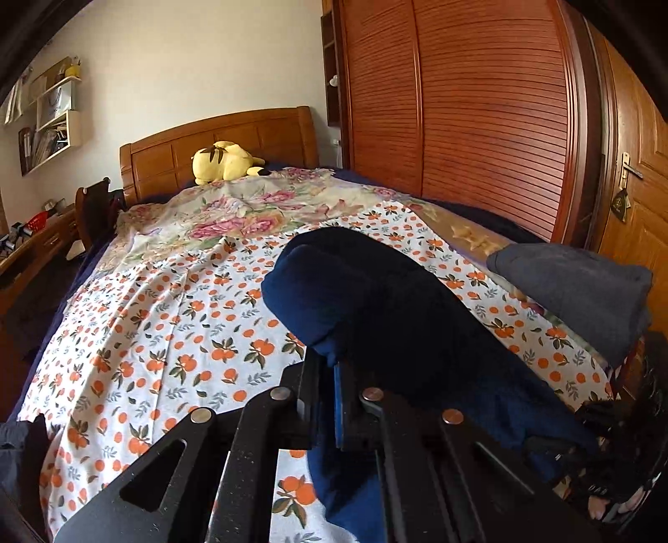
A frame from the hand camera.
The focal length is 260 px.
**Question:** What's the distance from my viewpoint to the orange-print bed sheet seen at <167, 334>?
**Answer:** The depth is 411 millimetres.

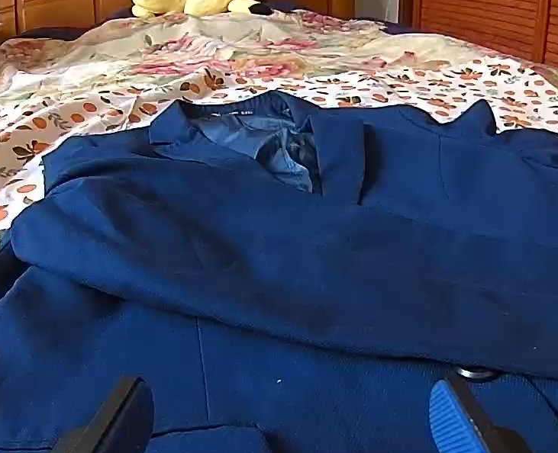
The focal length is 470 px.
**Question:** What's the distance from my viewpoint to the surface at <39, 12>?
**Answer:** The depth is 1431 millimetres.

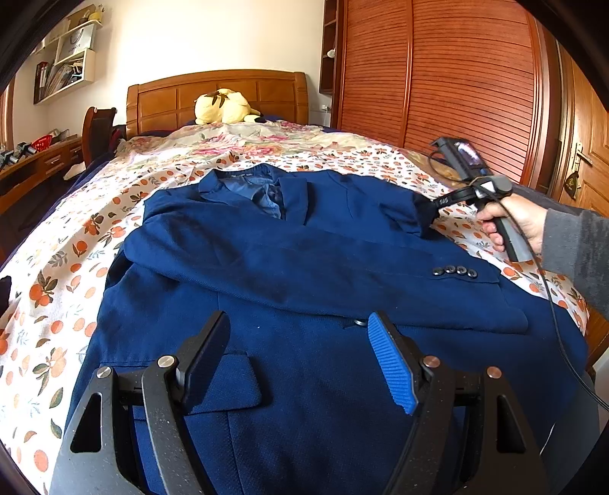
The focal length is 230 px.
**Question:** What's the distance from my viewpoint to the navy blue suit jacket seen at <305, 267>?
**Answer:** The depth is 233 millimetres.

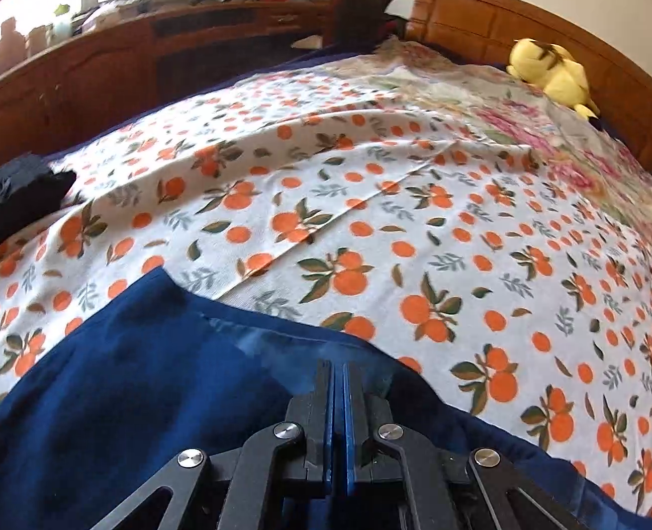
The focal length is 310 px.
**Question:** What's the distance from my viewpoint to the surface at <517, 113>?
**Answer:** The depth is 756 millimetres.

